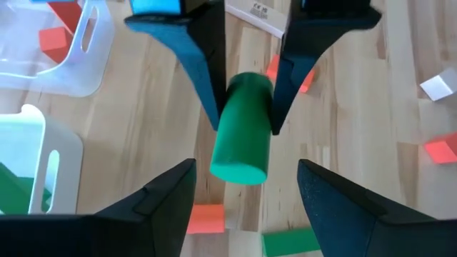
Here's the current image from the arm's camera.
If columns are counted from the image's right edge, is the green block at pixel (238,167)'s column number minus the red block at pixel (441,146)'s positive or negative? positive
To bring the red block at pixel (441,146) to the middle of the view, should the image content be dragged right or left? left
